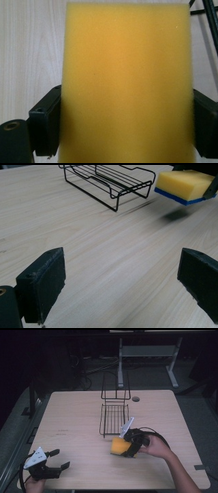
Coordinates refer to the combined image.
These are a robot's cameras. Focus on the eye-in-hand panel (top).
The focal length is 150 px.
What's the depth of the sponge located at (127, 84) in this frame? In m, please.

Depth: 0.071 m.

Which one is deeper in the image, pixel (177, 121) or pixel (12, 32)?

Farther: pixel (12, 32)

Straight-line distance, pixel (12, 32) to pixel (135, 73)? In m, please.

Roughly 0.183 m in a straight line.

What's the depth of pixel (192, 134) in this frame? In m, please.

Approximately 0.073 m.

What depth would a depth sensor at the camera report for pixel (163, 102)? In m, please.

Pixel (163, 102) sits about 0.071 m away.

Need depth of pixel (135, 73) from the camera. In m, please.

I'd say 0.072 m.

